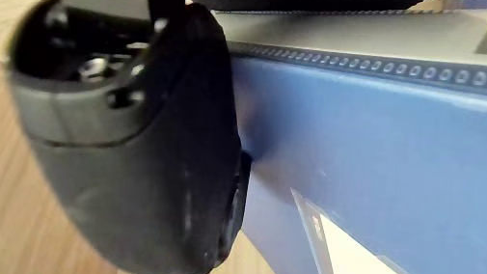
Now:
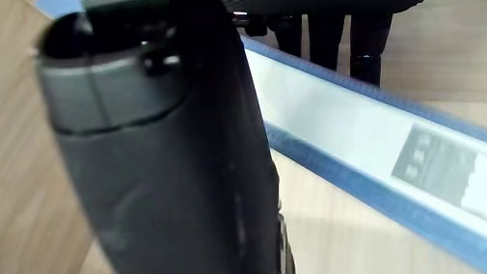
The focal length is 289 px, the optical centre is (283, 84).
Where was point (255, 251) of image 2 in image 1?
on the gripper
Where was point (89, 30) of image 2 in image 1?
on the gripper
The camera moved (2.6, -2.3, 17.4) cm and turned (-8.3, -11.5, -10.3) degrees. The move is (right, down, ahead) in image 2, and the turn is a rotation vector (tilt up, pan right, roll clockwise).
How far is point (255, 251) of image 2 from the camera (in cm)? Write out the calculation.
Match in image 1: it moves with the camera, so can't triangulate
Depth: about 6.3 cm
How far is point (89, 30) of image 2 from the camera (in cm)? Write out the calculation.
Match in image 1: it moves with the camera, so can't triangulate
Depth: about 5.1 cm
